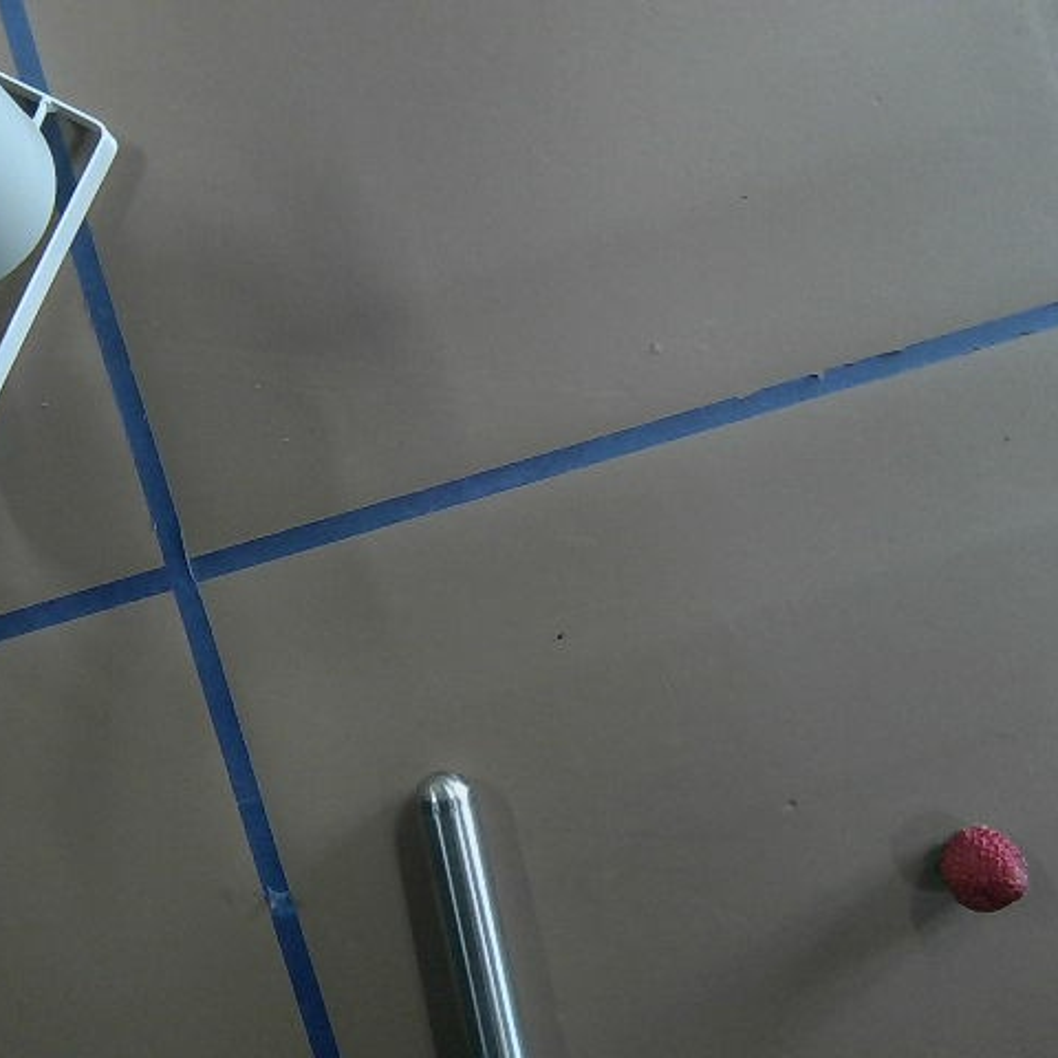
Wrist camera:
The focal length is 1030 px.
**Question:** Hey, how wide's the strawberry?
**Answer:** roughly 3.0 centimeters

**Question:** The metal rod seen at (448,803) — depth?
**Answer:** roughly 39.1 centimeters

